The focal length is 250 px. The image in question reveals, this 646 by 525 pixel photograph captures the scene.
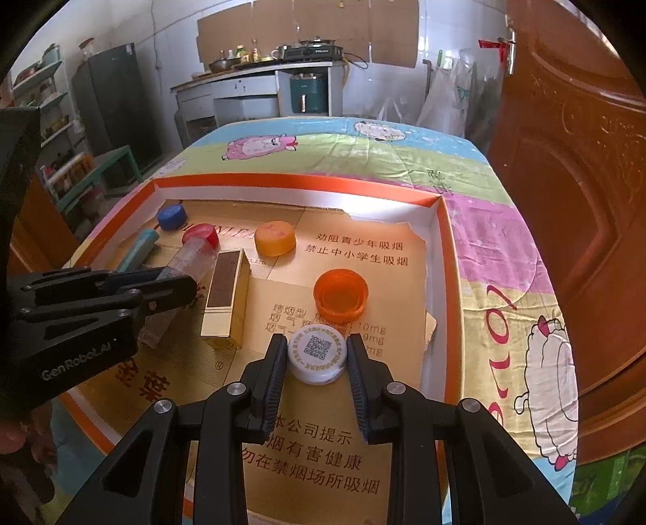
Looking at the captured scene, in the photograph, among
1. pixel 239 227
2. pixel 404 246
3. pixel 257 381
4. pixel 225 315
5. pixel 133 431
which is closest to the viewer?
pixel 133 431

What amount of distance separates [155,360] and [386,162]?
30.8 cm

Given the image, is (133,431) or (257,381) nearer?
(133,431)

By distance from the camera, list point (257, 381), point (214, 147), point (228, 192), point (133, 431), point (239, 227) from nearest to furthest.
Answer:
point (133, 431) → point (257, 381) → point (239, 227) → point (228, 192) → point (214, 147)

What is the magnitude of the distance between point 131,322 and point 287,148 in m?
0.312

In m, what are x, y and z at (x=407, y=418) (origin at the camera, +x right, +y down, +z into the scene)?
(0.026, 0.041, 0.061)

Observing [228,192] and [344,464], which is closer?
[344,464]

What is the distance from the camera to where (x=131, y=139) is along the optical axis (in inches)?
65.23

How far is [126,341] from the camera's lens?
0.246 ft

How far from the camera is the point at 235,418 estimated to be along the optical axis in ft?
0.211

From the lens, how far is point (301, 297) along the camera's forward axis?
15.0cm

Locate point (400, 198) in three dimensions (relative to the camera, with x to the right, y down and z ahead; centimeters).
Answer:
(6.3, -6.0, 18.0)

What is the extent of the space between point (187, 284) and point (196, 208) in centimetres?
12.5

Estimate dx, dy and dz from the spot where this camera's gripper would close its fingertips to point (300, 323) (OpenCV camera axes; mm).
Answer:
(-11, -10, 9)

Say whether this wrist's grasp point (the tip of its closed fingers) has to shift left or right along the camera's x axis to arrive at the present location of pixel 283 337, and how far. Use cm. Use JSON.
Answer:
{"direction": "left", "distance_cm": 1.8}

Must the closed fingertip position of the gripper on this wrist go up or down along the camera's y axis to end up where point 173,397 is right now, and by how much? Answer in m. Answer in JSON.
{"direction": "down", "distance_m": 0.033}

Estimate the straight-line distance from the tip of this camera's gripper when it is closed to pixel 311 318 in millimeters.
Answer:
17

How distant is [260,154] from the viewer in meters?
0.312

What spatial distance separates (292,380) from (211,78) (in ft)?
5.993

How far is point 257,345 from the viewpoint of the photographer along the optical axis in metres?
0.131

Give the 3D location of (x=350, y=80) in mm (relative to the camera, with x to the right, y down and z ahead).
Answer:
(227, -1408, 1375)

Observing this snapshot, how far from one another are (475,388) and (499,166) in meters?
0.831

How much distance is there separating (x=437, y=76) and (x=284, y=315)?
4.952 feet

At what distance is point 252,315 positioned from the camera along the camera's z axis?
142 mm

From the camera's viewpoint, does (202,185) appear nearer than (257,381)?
No

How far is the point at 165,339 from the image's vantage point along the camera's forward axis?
135 millimetres

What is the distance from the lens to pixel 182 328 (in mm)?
140
